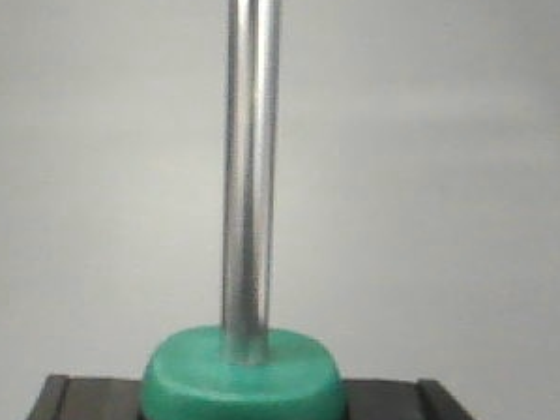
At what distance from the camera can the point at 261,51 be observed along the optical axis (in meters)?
0.112

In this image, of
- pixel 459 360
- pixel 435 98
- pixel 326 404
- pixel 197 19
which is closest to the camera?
pixel 326 404

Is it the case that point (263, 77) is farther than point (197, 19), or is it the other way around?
point (197, 19)

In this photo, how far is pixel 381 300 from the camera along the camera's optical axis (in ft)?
4.846

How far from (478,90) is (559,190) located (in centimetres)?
28.3

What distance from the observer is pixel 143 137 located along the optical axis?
1.704 meters

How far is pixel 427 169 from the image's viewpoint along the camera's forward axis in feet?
5.509

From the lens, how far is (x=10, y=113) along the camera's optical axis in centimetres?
174.4

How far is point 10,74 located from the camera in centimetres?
182.3

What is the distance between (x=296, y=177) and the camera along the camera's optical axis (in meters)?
1.658

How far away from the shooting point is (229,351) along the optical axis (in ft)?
0.378

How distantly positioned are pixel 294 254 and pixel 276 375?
4.678 ft

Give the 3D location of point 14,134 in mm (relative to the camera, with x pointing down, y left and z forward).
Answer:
(-141, 493, 1703)

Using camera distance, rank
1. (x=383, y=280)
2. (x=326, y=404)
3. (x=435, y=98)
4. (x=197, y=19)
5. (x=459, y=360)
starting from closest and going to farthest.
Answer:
(x=326, y=404) < (x=459, y=360) < (x=383, y=280) < (x=435, y=98) < (x=197, y=19)

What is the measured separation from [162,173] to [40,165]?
8.64 inches

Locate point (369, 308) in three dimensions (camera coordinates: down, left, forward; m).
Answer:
(0.154, -0.140, 1.465)

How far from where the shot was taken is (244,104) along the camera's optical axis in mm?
112

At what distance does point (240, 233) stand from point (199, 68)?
1760 mm

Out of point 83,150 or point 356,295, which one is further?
point 83,150

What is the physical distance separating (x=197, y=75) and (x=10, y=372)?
2.398 feet

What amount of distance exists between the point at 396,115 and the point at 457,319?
478 millimetres

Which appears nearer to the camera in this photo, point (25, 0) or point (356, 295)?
point (356, 295)

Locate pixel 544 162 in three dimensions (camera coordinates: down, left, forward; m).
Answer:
(-0.086, -0.473, 1.694)
